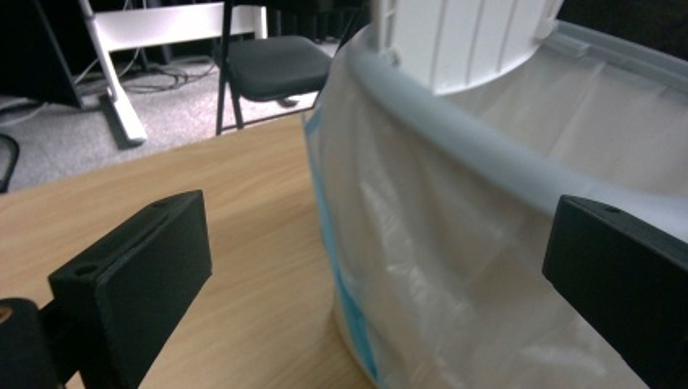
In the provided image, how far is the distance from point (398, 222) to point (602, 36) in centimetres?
18.2

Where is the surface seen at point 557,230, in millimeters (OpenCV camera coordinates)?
(50, 9, 83)

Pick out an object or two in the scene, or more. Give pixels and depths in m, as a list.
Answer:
- thin translucent bag (422, 268): 0.160 m

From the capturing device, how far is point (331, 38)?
6.976 ft

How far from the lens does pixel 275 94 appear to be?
1.06 m

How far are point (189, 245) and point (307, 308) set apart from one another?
279mm

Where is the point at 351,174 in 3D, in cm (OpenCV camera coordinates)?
(0.4, -1.0, 17.7)

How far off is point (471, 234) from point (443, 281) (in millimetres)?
32

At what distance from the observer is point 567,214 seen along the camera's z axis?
80 mm

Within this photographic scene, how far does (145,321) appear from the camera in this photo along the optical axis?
2.53 inches

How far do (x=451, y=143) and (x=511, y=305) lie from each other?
0.07m

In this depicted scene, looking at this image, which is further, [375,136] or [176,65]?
[176,65]

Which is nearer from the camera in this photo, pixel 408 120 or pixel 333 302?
pixel 408 120

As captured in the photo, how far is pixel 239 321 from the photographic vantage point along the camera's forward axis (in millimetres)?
323

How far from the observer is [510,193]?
11.2 centimetres

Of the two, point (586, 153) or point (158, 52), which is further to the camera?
point (158, 52)

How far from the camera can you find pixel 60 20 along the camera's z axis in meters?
1.52

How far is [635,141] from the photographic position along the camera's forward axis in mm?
219
